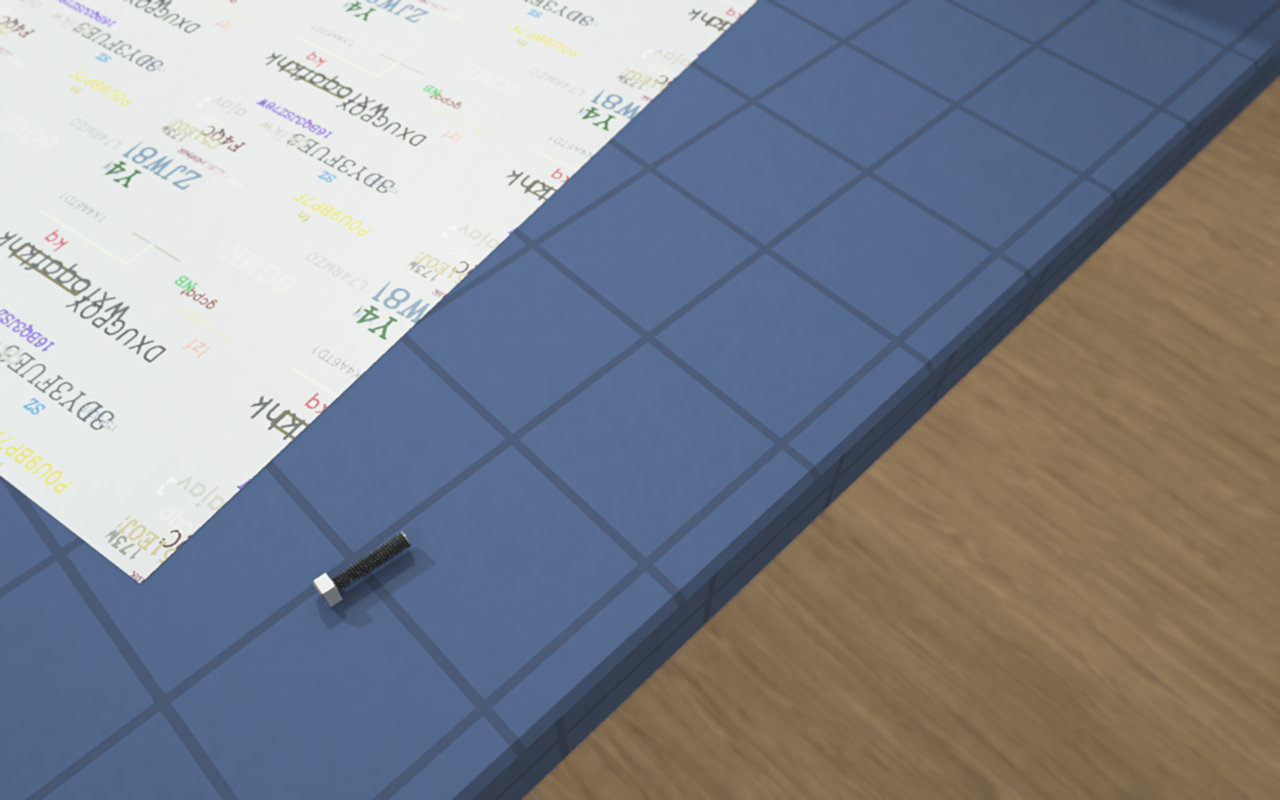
Checking: how far is the bolt at 359,569 from my camera right now?
a. 198mm
b. 39mm
c. 115mm
d. 67mm
Answer:
a
Next, the distance between the point at 599,678 and the bolt at 359,569.
a. 90mm
b. 53mm
Answer:
b
Tell me the distance between the camera and the point at 443,61.
a. 302mm
b. 207mm
c. 441mm
Answer:
a
Could you estimate how far the point at 406,124 is from the camera?
a. 130mm
b. 284mm
Answer:
b
